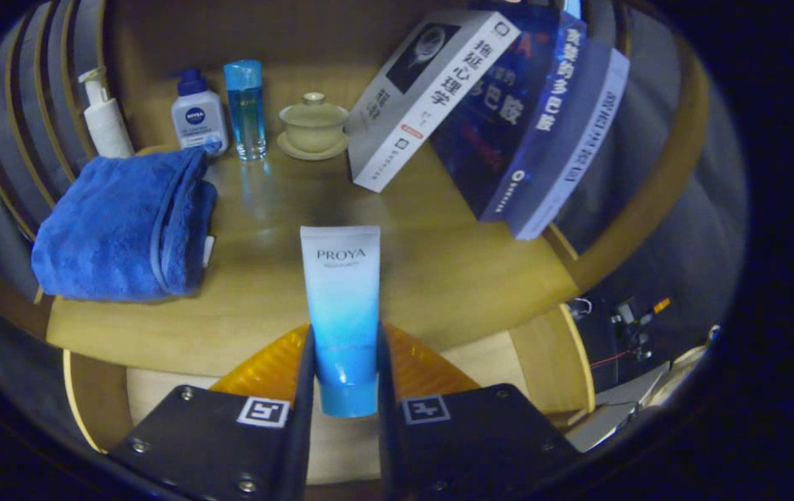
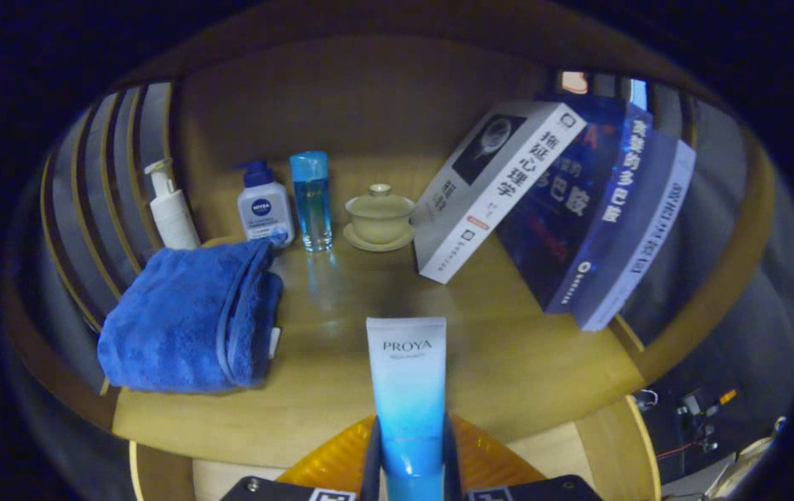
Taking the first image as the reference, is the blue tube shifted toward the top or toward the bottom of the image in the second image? toward the bottom
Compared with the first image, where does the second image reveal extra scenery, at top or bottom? top
